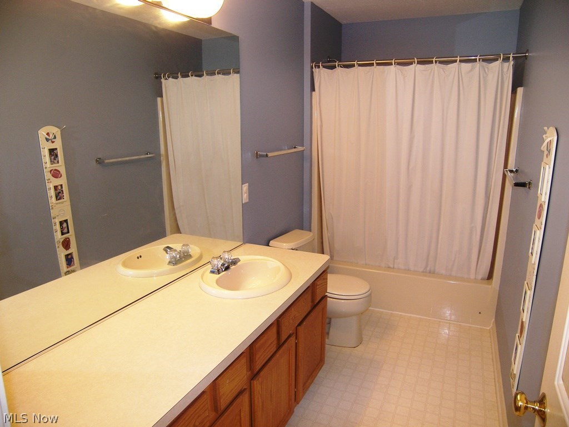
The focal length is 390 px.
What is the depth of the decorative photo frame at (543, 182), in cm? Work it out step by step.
Endpoints: (545, 163), (542, 196)
True size: about 14.2 cm
Size in pixels = sqrt((545 - 542)^2 + (196 - 163)^2) = 33 px
Depth = focal length * true size / size in pixels = 390 * 14.2 / 33 = 167.8 cm
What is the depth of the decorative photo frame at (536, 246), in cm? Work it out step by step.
Endpoints: (537, 228), (532, 263)
True size: about 16.0 cm
Size in pixels = sqrt((537 - 532)^2 + (263 - 228)^2) = 35 px
Depth = focal length * true size / size in pixels = 390 * 16.0 / 35 = 178.3 cm
